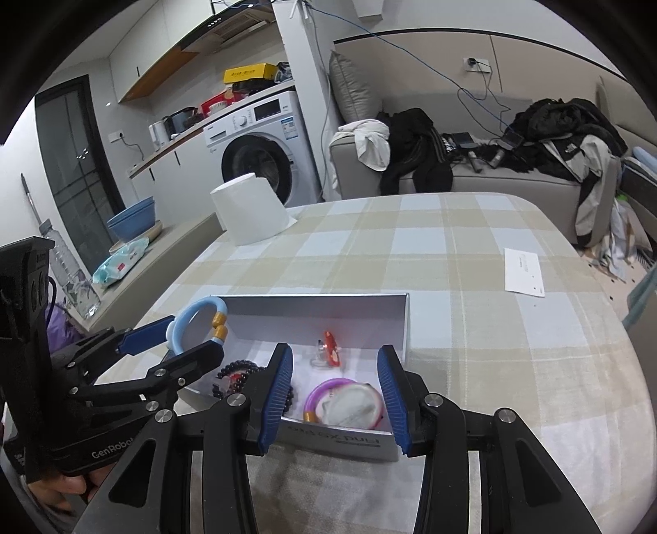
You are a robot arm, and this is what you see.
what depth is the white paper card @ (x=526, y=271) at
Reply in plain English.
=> Roughly 235 mm from the viewpoint.
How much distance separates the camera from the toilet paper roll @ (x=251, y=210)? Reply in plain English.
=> Close to 429 mm.
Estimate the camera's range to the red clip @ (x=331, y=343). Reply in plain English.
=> Maybe 203 mm.
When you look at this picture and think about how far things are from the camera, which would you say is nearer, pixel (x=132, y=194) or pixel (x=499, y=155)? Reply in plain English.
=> Pixel (x=499, y=155) is in front.
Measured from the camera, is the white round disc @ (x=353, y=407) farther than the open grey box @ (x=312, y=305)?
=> No.
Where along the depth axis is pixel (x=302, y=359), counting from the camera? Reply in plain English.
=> 219 mm from the camera.
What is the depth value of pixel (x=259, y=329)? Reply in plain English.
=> Estimated at 237 mm.
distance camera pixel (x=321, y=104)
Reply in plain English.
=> Depth: 960 mm.
